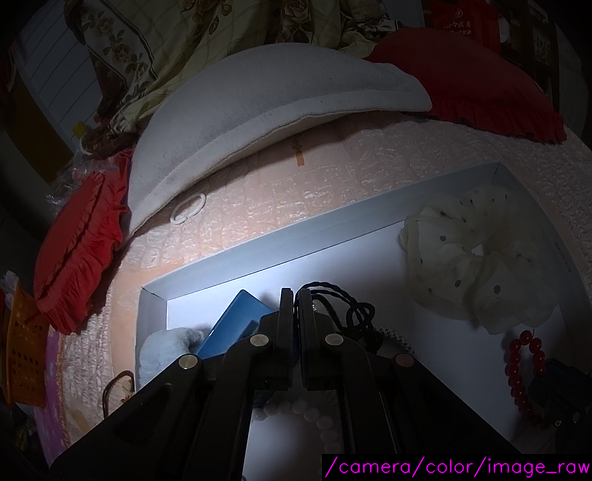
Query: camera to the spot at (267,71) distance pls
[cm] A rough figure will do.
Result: 19 cm or so.
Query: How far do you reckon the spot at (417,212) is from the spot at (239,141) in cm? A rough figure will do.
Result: About 17 cm, straight-line.
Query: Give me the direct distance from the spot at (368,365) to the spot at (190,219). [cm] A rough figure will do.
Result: About 24 cm apart.
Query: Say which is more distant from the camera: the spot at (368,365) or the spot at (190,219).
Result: The spot at (190,219), I'd say.
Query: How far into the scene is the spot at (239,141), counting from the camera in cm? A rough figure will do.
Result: The spot at (239,141) sits about 21 cm away.
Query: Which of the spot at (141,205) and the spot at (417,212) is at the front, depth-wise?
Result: That would be the spot at (417,212).
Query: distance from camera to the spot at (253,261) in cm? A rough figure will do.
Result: Depth: 17 cm.
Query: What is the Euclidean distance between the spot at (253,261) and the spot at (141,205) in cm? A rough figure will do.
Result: The distance is about 17 cm.
